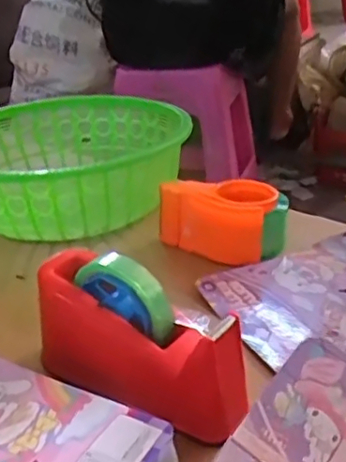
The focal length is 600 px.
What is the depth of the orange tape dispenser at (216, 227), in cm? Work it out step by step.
Edge pixels: (159, 222), (285, 222)
Actual size ≈ 15.5 cm
Size in pixels = 285 - 159 = 126 px
Distance from the camera = focal length * actual size / size in pixels = 600 * 15.5 / 126 = 73.8 cm
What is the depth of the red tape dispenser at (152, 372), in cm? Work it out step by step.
Edge pixels: (39, 298), (247, 390)
Actual size ≈ 19.1 cm
Size in pixels = sqrt((247 - 39)^2 + (390 - 298)^2) = 227 px
Distance from the camera = focal length * actual size / size in pixels = 600 * 19.1 / 227 = 50.5 cm
